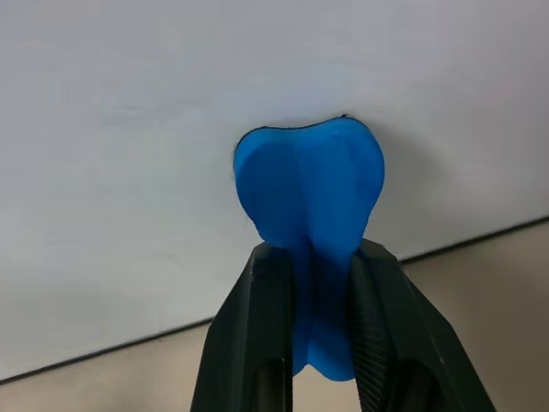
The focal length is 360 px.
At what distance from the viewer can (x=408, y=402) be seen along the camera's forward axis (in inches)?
2.47

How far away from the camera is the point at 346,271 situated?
8.4 cm

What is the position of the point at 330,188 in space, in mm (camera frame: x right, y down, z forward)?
(12, -4, 79)

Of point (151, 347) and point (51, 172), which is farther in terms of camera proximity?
point (151, 347)

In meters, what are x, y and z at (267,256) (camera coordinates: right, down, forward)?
(-0.002, 0.011, 0.080)

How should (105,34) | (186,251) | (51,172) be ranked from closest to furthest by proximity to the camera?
(105,34) → (51,172) → (186,251)

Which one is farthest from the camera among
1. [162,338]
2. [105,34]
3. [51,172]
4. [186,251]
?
[162,338]

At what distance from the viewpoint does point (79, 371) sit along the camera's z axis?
0.164 metres

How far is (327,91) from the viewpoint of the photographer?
8.3cm

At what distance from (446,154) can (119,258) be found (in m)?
0.105

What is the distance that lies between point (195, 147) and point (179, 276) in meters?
0.056

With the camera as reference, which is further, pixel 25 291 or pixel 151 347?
pixel 151 347

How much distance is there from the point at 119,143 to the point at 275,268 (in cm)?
4.8

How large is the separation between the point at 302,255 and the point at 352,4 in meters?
0.054

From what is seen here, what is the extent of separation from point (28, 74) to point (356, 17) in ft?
0.221

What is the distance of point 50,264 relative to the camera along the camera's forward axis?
0.378 ft

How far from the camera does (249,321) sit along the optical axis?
0.211 feet

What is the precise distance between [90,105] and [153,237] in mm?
46

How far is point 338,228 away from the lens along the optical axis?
0.081 metres

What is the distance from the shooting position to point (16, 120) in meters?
0.079

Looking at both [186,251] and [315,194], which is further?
[186,251]

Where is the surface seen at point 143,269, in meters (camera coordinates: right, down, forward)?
(-0.045, 0.022, 0.123)

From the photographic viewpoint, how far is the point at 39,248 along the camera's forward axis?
0.109 m
